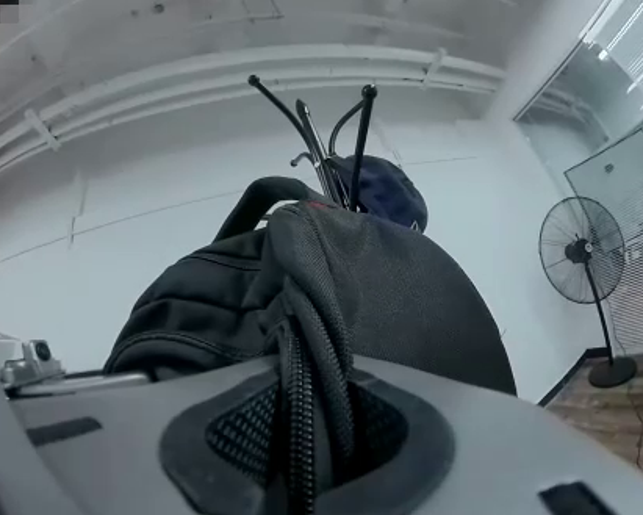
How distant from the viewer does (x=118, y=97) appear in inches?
40.04

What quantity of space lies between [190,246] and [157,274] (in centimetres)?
25.8

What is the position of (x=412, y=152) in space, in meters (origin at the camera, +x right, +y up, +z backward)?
(0.721, 0.822, -1.701)

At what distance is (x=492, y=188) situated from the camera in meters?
1.685

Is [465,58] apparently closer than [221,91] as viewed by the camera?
No

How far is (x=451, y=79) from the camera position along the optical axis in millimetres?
1512

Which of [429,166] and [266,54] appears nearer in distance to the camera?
[266,54]

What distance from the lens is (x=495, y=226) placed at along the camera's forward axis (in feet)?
5.171

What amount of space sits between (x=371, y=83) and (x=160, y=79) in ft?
4.626

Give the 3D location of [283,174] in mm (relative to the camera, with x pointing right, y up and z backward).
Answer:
(-252, 556, -1518)

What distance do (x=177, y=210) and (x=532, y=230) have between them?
8.904 ft

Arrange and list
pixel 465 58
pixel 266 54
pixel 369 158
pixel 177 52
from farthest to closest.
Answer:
1. pixel 465 58
2. pixel 177 52
3. pixel 266 54
4. pixel 369 158

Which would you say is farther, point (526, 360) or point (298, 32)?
point (298, 32)

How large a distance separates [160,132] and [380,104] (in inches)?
75.43

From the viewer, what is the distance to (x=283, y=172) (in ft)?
4.989

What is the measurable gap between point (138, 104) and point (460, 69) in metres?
2.457

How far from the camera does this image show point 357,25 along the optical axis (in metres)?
1.522

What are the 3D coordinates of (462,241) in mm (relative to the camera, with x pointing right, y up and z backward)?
(978, 100, -1504)

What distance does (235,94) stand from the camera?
4.214 feet

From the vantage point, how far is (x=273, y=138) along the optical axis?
1.613 metres

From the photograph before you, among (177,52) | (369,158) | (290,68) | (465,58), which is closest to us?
(369,158)

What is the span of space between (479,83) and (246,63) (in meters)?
1.978

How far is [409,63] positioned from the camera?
1385 millimetres
